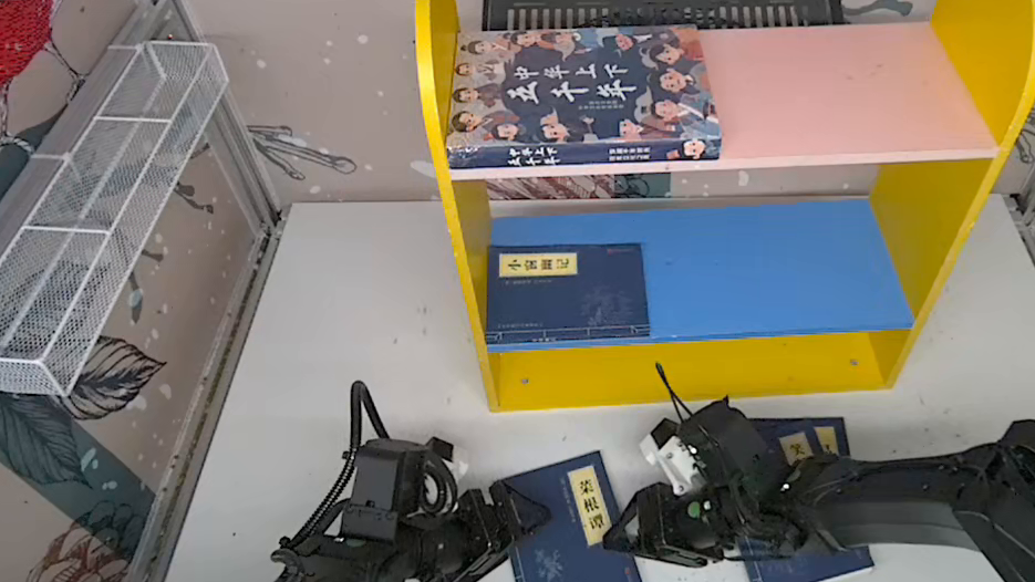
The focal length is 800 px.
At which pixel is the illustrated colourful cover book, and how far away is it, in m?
(525, 97), 0.716 m
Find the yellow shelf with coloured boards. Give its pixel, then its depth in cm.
(796, 270), 96.4 cm
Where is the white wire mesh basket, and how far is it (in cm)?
(83, 207), 80.3 cm
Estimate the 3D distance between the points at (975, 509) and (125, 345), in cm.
90.9
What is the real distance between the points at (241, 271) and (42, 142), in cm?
44.5
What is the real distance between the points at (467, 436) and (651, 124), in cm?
49.8
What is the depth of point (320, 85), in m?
1.072
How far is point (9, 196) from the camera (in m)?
0.741
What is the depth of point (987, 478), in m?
0.531
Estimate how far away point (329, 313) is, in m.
1.124
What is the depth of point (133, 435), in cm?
95.4
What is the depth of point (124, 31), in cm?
91.9
